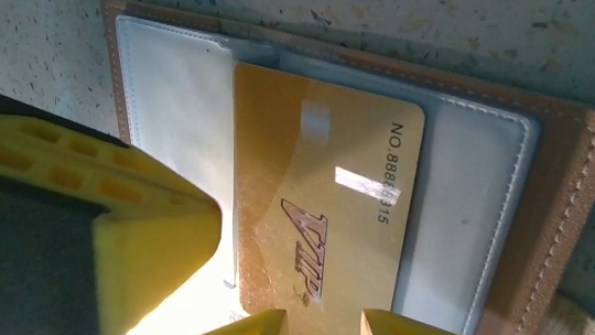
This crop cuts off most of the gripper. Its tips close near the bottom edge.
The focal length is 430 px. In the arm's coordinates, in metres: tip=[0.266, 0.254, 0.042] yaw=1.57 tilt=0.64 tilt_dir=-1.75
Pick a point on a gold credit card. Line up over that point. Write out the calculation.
Gold credit card: at (322, 222)
Spot straight below the gripper: (375, 281)
Offset right in the picture ~ -0.016 m
Offset up in the picture ~ 0.013 m
Picture right, in the arm's axes = (cos(yaw), sin(yaw)) = (cos(1.57), sin(1.57)) = (0.001, 1.000)
Picture up, in the arm's axes = (-sin(yaw), cos(yaw)) = (-1.000, 0.001)
Move = offset right * picture right + offset up * picture up = -0.016 * (0.001, 1.000) + 0.013 * (-1.000, 0.001) = (-0.013, -0.016) m
Target = tip + move = (0.266, 0.254) + (-0.013, -0.016) = (0.253, 0.238) m
Length of the move = sqrt((-0.013)**2 + (-0.016)**2) = 0.021 m
Lined up before the move (within 0.02 m)? 0.021 >= 0.02, so no
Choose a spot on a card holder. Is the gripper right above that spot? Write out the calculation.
Card holder: at (568, 177)
Spot straight below the gripper: (375, 281)
Offset right in the picture ~ 0.037 m
Offset up in the picture ~ 0.036 m
Picture right, in the arm's axes = (cos(yaw), sin(yaw)) = (cos(1.57), sin(1.57)) = (0.001, 1.000)
Picture up, in the arm's axes = (-sin(yaw), cos(yaw)) = (-1.000, 0.001)
Move = offset right * picture right + offset up * picture up = 0.037 * (0.001, 1.000) + 0.036 * (-1.000, 0.001) = (-0.036, 0.037) m
Target = tip + move = (0.266, 0.254) + (-0.036, 0.037) = (0.230, 0.291) m
Length of the move = sqrt((-0.036)**2 + 0.037**2) = 0.052 m
Lined up (within 0.02 m)? 0.052 >= 0.02, so no
